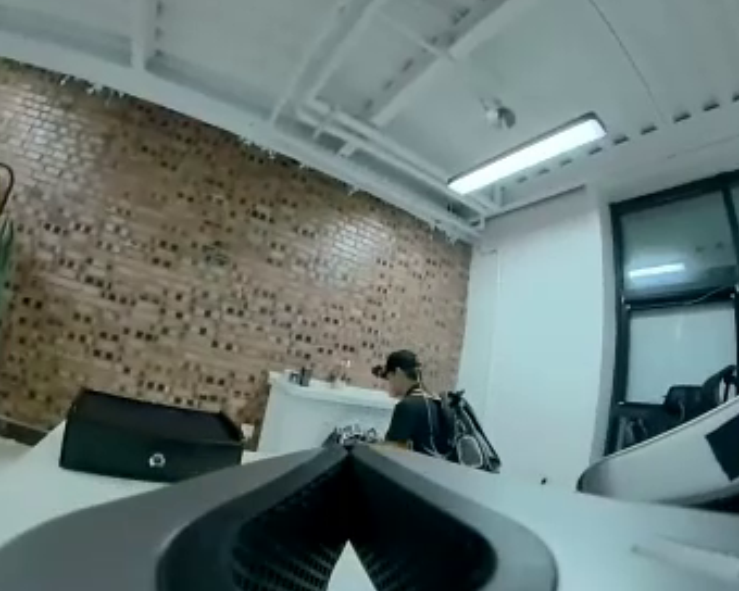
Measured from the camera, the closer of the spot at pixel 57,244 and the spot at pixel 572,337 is the spot at pixel 57,244.
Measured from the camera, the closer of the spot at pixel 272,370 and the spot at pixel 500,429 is the spot at pixel 272,370.
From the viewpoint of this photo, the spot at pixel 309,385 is 7.3 feet away.
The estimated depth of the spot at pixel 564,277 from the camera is 8.1 feet.
